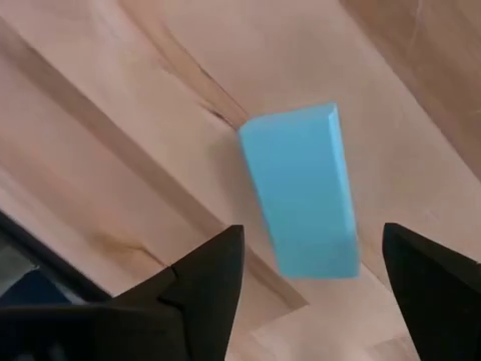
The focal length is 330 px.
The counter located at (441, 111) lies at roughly 10 cm from the camera.
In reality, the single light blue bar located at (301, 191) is 3 cm wide.
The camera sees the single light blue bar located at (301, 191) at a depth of 11 cm.
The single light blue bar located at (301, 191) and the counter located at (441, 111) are 5 cm apart.
